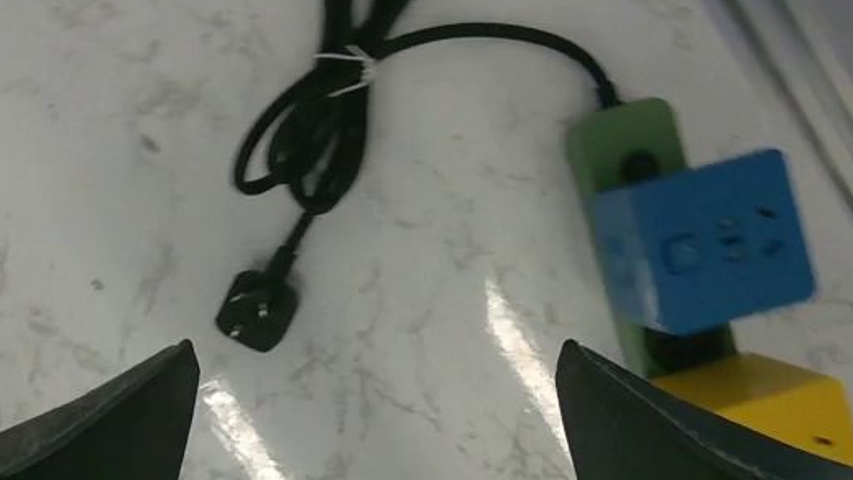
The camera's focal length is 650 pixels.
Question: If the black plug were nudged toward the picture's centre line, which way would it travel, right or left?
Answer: right

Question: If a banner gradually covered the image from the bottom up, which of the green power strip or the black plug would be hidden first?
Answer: the black plug

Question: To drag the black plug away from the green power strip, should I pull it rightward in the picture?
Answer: no

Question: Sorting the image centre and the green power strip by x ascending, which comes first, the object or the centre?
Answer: the centre

